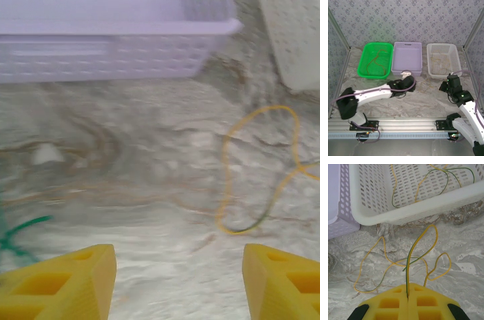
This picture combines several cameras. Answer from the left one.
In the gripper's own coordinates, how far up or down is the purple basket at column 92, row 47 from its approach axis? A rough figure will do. Up: 65mm
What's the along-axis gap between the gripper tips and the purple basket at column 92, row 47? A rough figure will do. 123mm
